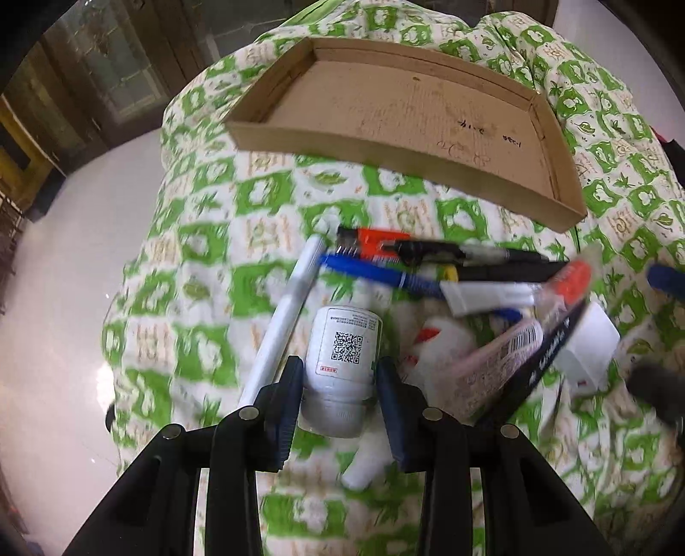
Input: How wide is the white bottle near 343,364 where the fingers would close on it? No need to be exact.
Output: Roughly 3 cm.
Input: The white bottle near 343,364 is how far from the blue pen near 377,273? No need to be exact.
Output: 6 cm
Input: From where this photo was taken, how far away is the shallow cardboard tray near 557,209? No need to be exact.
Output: The shallow cardboard tray near 557,209 sits about 14 cm away.
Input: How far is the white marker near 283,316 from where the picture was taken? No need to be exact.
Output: Close to 14 cm.
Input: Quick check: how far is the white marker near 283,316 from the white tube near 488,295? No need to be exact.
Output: ~12 cm
